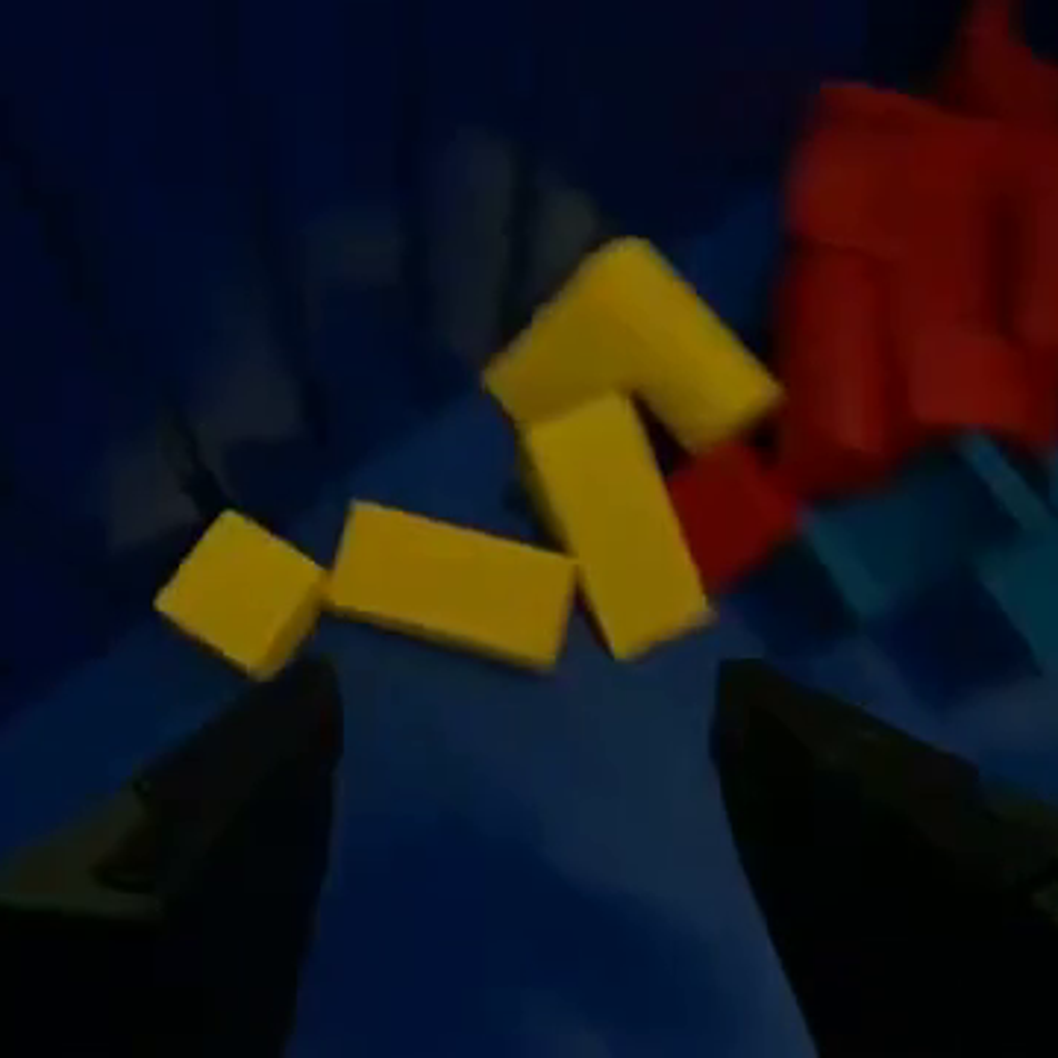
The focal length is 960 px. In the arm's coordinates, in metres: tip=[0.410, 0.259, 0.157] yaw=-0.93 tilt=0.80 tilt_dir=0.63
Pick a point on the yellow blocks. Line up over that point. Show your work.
Yellow blocks: at (527, 545)
Where the gripper would land: (485, 861)
Offset right in the picture ≈ 0.014 m
Offset up in the picture ≈ 0.083 m
Picture right, in the arm's axes = (cos(yaw), sin(yaw)) = (cos(-0.93), sin(-0.93)) = (0.598, -0.802)
Picture up, in the arm's axes = (-sin(yaw), cos(yaw)) = (0.802, 0.598)
Move = offset right · picture right + offset up · picture up = 0.014 · (0.598, -0.802) + 0.083 · (0.802, 0.598) = (0.075, 0.038) m
Target = tip + move = (0.410, 0.259) + (0.075, 0.038) = (0.485, 0.297) m
Distance to move = √(0.075² + 0.038²) = 0.084 m
Lined up already (within 0.02 m)? 0.084 ≥ 0.02, so no
